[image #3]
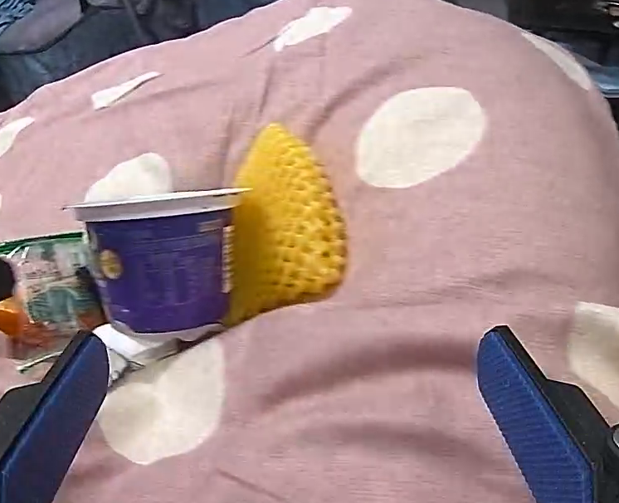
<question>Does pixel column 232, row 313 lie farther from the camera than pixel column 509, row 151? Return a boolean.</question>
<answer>True</answer>
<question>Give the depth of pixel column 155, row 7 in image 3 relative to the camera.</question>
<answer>0.879 m.</answer>
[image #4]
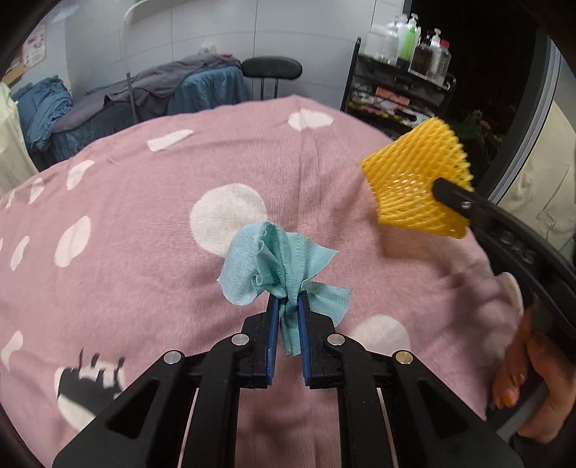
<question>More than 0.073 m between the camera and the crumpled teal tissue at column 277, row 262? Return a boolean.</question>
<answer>True</answer>
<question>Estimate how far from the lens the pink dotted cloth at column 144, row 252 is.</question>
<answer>0.159 m.</answer>
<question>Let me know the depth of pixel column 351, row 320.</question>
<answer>0.154 m.</answer>
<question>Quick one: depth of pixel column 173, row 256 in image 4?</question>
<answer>0.161 m.</answer>
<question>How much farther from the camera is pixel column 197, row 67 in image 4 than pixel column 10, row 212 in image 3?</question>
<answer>0.254 m.</answer>
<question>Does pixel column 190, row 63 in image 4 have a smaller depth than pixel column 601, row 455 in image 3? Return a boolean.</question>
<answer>False</answer>
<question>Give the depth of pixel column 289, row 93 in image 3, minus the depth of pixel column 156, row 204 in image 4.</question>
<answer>0.124 m.</answer>
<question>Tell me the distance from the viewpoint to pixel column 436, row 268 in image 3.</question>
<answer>0.189 m.</answer>
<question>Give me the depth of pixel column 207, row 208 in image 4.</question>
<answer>0.189 m.</answer>
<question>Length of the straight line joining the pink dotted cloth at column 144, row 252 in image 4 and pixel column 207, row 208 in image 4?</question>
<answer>0.069 m.</answer>
